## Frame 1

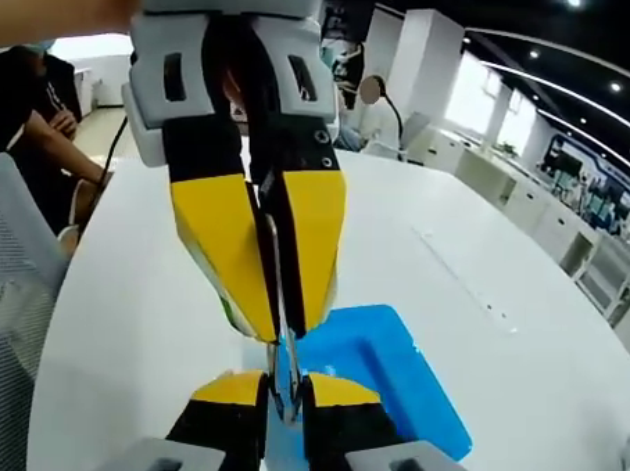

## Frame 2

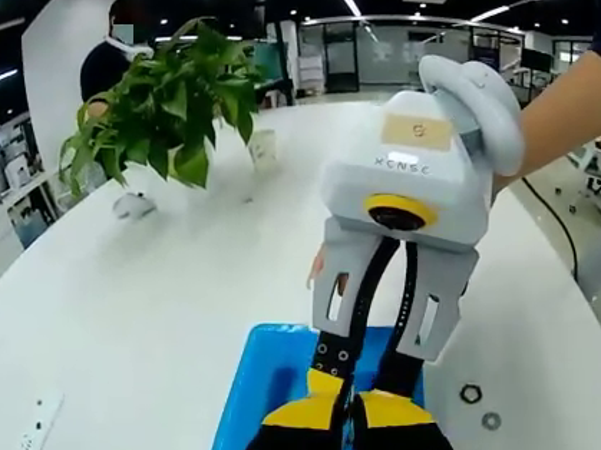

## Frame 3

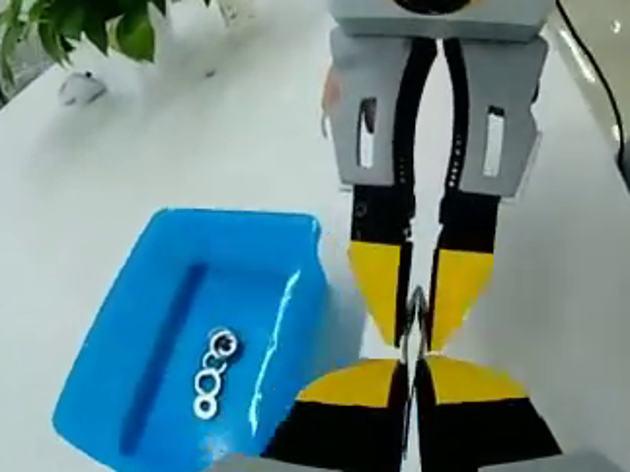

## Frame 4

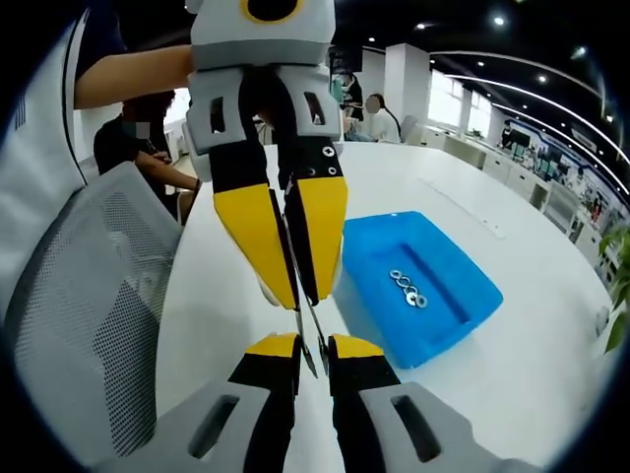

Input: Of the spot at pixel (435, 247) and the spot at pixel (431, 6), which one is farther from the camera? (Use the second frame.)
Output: spot at pixel (431, 6)
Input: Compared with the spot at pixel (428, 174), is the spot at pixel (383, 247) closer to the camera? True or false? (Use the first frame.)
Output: True
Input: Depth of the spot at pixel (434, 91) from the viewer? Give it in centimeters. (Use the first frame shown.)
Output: 380.2
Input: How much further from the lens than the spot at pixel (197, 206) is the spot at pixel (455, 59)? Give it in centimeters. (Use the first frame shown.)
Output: 349.6
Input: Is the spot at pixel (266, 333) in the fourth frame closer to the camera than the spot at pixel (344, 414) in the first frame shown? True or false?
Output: False
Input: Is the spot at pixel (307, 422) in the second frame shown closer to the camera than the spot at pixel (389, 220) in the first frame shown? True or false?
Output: True
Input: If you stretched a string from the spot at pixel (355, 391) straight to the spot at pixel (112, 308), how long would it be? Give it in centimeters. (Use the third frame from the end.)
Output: 32.6
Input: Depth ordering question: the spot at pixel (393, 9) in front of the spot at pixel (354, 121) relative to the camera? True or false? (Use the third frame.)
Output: True
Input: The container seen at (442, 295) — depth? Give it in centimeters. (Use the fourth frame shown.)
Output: 20.9
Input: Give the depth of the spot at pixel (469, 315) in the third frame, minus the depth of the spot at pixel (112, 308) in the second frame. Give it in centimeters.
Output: -11.0
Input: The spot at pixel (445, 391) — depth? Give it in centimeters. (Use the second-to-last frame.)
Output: 9.2
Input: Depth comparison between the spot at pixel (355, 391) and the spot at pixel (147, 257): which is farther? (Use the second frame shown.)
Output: spot at pixel (147, 257)
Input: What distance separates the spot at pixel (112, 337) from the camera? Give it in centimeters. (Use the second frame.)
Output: 29.4
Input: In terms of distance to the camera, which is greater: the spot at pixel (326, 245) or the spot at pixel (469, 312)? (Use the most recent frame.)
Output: spot at pixel (469, 312)
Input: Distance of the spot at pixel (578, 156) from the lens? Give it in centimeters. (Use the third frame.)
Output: 29.2
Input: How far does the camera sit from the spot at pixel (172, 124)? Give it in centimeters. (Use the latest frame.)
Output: 290.5
